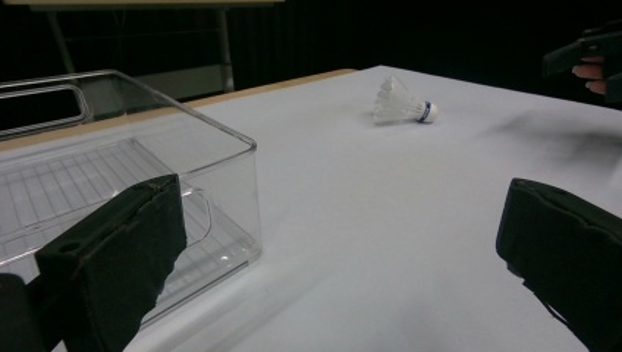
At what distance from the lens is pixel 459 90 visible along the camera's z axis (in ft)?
1.864

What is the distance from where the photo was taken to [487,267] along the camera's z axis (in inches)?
7.97

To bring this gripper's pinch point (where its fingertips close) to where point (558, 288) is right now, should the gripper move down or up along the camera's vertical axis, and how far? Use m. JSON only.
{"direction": "down", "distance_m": 0.023}

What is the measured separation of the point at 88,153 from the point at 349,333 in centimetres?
32.2

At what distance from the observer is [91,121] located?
35.5 cm

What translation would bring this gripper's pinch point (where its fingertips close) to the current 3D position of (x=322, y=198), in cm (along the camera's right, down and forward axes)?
(-0.1, 1.7, 15.7)

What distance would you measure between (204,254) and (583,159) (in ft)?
1.276

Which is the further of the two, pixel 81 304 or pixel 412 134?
pixel 412 134

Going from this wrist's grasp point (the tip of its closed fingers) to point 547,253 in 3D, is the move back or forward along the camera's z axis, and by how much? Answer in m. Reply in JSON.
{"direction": "back", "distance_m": 0.039}

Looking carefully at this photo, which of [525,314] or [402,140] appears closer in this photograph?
[525,314]

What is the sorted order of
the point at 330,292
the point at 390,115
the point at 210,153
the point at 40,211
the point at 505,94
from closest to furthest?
the point at 330,292 → the point at 210,153 → the point at 40,211 → the point at 390,115 → the point at 505,94

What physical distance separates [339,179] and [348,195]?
28mm

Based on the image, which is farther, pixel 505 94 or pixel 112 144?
pixel 505 94

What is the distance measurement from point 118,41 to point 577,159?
6.370 ft

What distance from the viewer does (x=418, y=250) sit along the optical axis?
21.5cm

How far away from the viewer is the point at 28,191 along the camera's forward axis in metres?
0.271

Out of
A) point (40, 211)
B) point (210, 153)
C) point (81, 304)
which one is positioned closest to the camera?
point (81, 304)

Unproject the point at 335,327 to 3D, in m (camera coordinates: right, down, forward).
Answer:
(0.012, 0.079, 0.165)

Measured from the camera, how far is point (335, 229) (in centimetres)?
23.4

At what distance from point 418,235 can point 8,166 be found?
38.1 centimetres

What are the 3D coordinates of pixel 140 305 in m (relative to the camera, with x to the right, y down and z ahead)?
(-0.037, 0.028, 0.068)

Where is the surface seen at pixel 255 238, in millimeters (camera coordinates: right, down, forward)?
(-34, 38, 195)

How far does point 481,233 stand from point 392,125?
213 millimetres

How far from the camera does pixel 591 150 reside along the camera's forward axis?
1.166ft

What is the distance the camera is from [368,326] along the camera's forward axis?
166mm

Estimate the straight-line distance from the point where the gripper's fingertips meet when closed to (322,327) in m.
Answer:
0.093

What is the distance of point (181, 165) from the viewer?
10.55 inches
